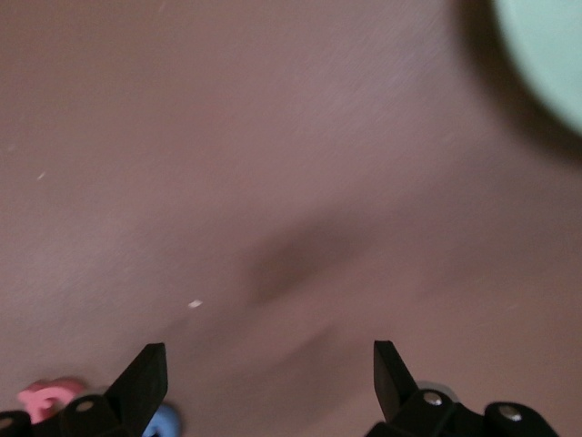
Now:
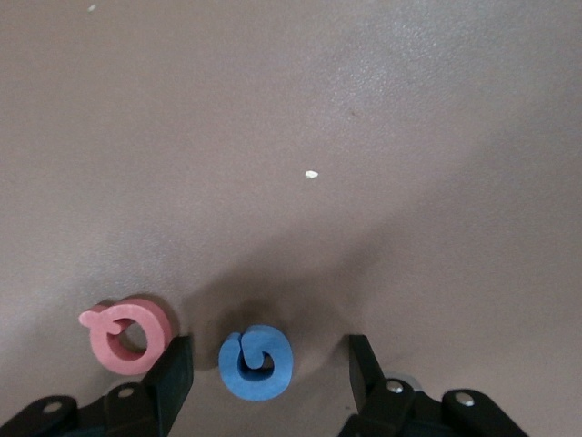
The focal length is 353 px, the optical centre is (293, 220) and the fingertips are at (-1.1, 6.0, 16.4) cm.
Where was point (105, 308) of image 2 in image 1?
[39, 388]
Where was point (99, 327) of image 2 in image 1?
[33, 402]
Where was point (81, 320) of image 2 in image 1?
[19, 396]
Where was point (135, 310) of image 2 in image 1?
[61, 392]
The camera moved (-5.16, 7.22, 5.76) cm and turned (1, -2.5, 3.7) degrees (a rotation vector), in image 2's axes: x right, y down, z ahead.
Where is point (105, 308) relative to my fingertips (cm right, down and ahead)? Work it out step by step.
Same point in image 1: (39, 388)
Lens distortion: small
Corrected for the turn = (39, 388) rotated by (-1, 2.5, -3.7) degrees = (71, 406)
Parallax in y = 406 − 308 = 98 px
Pixels from centre = 406 − 220 = 186 px
Depth = (focal length × move down − pixels from centre × move ahead) ÷ parallax = (353 × 7.22 − 186 × 5.76) ÷ 98 = (2548.66 − 1071.36) ÷ 98 = 1477.3 ÷ 98 = 15.1 cm
Right of the camera = (x − centre x) × depth ÷ focal length = (105 − 293) × 15.1 ÷ 353 = -8.0 cm
Down from the camera = (y − centre y) × depth ÷ focal length = (308 − 220) × 15.1 ÷ 353 = 3.8 cm
Offset = (right, down, depth) − fingertips = (-8.0, 3.8, 15.1) − (-1.1, 6.0, 16.4) = (-6.9, -2.2, -1.3) cm
Between the fingers? no
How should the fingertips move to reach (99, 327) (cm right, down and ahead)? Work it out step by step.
Same point in image 1: (33, 402)
Lens distortion: small
Corrected for the turn = (33, 402) rotated by (-1, 2.5, -3.7) degrees = (66, 420)
Parallax in y = 420 − 327 = 93 px
Pixels from centre = 420 − 220 = 200 px
Depth = (focal length × move down − pixels from centre × move ahead) ÷ parallax = (353 × 7.22 − 200 × 5.76) ÷ 93 = (2548.66 − 1152) ÷ 93 = 1396.66 ÷ 93 = 15.0 cm
Right of the camera = (x − centre x) × depth ÷ focal length = (99 − 293) × 15.0 ÷ 353 = -8.2 cm
Down from the camera = (y − centre y) × depth ÷ focal length = (327 − 220) × 15.0 ÷ 353 = 4.5 cm
Offset = (right, down, depth) − fingertips = (-8.2, 4.5, 15.0) − (-1.1, 6.0, 16.4) = (-7.1, -1.5, -1.4) cm
Between the fingers? no
